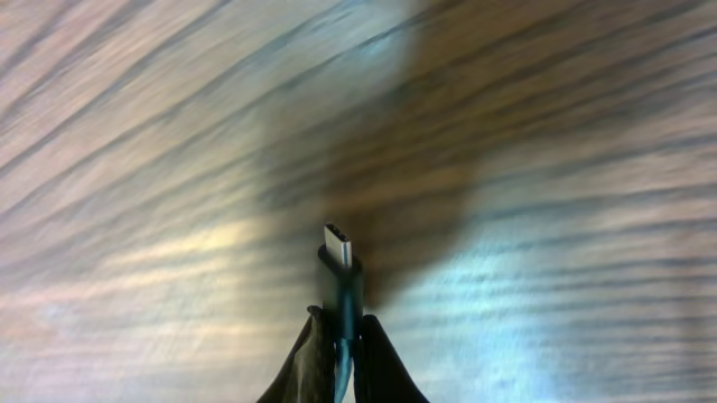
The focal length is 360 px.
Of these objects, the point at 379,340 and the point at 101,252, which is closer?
the point at 379,340

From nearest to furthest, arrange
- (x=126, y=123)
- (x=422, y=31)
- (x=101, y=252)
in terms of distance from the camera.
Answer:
(x=422, y=31) < (x=126, y=123) < (x=101, y=252)

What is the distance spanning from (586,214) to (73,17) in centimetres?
10.5

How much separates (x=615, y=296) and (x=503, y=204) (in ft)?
0.114

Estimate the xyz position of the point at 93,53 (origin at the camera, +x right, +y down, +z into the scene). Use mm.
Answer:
(-52, -29, 72)

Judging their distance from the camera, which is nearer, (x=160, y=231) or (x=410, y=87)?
(x=410, y=87)

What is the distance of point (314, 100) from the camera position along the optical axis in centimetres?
6.8

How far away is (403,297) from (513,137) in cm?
4.8

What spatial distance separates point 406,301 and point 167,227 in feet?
0.213

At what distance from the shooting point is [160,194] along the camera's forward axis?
0.292ft

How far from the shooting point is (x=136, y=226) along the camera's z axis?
0.097 meters

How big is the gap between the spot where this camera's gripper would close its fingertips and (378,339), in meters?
0.020

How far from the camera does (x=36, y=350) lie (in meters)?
0.154

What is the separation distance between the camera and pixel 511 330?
3.57 inches

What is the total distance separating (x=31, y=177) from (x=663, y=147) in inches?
5.57

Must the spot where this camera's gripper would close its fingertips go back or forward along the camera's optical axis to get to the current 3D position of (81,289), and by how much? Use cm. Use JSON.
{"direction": "forward", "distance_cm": 2.5}

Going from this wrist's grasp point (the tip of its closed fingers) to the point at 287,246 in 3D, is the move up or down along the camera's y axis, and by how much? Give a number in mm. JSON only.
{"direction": "up", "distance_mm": 23}

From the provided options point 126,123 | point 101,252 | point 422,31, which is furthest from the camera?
point 101,252

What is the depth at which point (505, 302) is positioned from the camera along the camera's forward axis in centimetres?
8.6

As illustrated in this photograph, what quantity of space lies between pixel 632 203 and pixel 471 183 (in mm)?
29

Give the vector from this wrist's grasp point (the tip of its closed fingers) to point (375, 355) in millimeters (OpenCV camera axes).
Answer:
(4, -5, -25)

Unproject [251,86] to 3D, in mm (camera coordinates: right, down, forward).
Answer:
(-20, -22, 69)

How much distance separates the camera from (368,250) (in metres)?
0.086

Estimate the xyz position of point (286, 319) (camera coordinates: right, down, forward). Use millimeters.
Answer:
(-20, 35, 107)

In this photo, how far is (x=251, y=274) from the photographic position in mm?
99

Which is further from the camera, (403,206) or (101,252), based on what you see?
(101,252)

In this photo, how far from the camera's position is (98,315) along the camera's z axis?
127 mm
